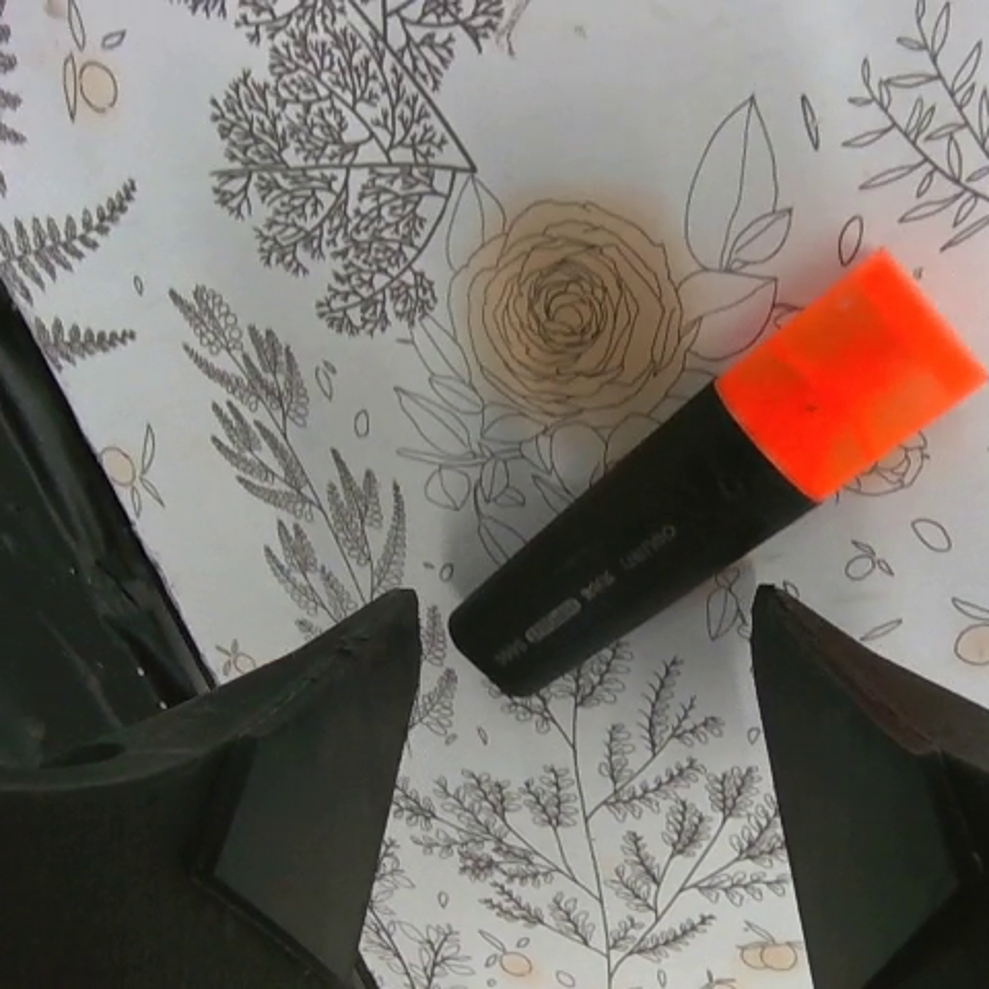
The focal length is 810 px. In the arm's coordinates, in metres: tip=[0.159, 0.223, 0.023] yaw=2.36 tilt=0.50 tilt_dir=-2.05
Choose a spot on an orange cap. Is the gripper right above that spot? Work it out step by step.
Orange cap: at (868, 365)
Going straight down, the gripper lands at: (584, 607)
Offset right in the picture ≈ 0.044 m
Offset up in the picture ≈ 0.048 m
Picture right, in the arm's axes = (cos(yaw), sin(yaw)) = (cos(2.36), sin(2.36)) = (-0.710, 0.704)
Picture up, in the arm's axes = (-sin(yaw), cos(yaw)) = (-0.704, -0.710)
Move = offset right × picture right + offset up × picture up = 0.044 × (-0.710, 0.704) + 0.048 × (-0.704, -0.710) = (-0.065, -0.003) m
Goal = tip + move = (0.159, 0.223) + (-0.065, -0.003) = (0.094, 0.220) m
Distance to move = √((-0.065)² + (-0.003)²) = 0.065 m
Lined up (within 0.02 m)? 0.065 ≥ 0.02, so no
